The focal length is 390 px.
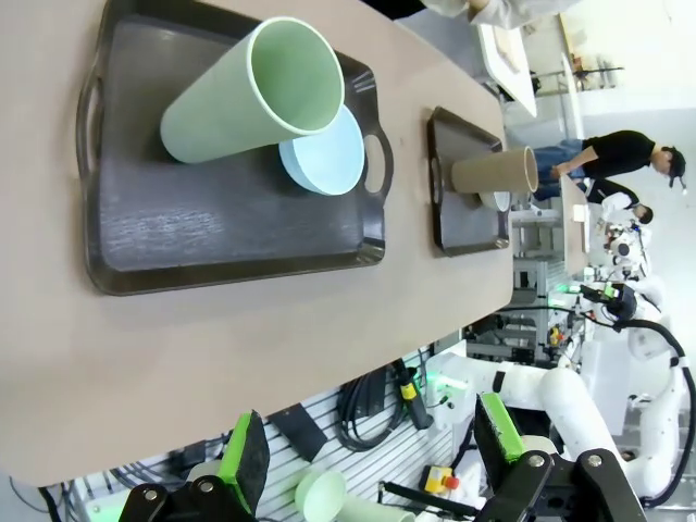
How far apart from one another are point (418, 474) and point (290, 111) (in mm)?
1013

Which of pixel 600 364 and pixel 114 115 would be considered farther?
pixel 600 364

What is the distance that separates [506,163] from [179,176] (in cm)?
55.9

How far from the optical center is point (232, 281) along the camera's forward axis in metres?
0.362

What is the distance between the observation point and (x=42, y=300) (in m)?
0.248

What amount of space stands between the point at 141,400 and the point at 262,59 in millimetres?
311

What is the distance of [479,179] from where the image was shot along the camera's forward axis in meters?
0.722

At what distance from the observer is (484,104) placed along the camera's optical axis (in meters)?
0.943

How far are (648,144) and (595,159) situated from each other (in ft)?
1.286

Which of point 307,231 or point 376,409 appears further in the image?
point 376,409

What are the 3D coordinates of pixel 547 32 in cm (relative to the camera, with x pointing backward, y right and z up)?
(-338.5, 216.6, 254.9)

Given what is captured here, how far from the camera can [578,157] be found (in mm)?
2153

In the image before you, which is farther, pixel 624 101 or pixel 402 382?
pixel 624 101

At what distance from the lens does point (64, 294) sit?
0.264 m

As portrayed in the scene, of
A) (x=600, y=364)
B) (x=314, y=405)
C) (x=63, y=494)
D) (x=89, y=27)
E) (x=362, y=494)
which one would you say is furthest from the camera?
(x=600, y=364)

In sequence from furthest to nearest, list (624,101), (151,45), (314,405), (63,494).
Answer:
(624,101)
(314,405)
(63,494)
(151,45)

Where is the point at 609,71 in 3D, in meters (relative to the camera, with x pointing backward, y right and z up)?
(-3.431, 2.988, 2.236)

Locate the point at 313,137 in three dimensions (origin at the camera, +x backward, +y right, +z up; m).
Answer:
(-0.403, -0.036, 0.137)

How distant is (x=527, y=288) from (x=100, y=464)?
2.844 m

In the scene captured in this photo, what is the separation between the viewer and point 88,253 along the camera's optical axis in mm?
261

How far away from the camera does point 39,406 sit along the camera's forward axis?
0.239 m

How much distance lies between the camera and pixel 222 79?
0.764 feet

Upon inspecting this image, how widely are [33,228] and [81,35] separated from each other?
17.7cm
